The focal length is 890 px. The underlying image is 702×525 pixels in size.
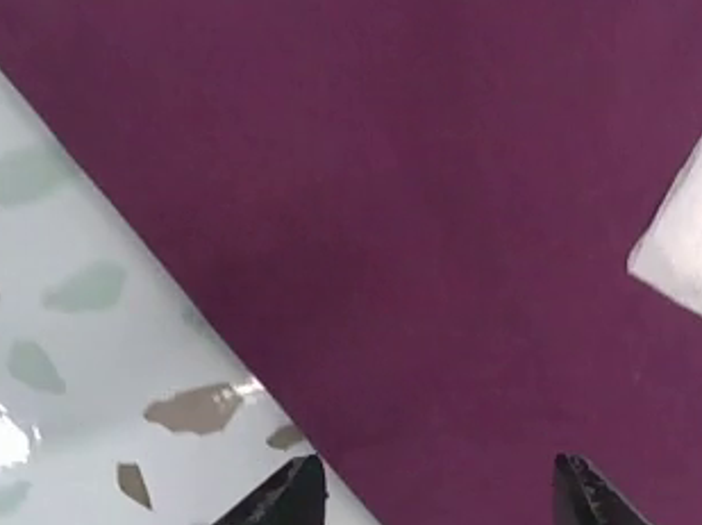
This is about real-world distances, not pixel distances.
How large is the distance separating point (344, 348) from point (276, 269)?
0.080ft

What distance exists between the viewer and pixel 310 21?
19.3 centimetres

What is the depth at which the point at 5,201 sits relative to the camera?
0.189 meters

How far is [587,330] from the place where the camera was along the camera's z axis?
0.733 feet

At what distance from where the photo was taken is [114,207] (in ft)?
0.632

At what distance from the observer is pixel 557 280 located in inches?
8.60

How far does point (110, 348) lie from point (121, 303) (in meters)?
0.010

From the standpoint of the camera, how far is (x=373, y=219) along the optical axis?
20.4cm

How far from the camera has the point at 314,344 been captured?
206 millimetres

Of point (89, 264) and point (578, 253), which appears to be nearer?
point (89, 264)

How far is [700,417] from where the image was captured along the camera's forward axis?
23.8 cm

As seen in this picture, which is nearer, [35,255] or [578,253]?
[35,255]

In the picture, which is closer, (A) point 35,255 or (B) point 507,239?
(A) point 35,255

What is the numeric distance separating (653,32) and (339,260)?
0.095m

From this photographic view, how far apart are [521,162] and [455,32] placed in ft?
0.110

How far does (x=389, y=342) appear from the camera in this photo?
0.210 meters

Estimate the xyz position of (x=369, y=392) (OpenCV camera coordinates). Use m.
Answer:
(0.005, 0.031, 0.211)

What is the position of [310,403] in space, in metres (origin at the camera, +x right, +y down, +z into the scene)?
(-0.009, 0.033, 0.208)

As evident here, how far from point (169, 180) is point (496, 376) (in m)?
0.090

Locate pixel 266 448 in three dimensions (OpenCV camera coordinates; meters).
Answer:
(-0.019, 0.044, 0.212)

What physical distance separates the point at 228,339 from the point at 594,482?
10.0cm
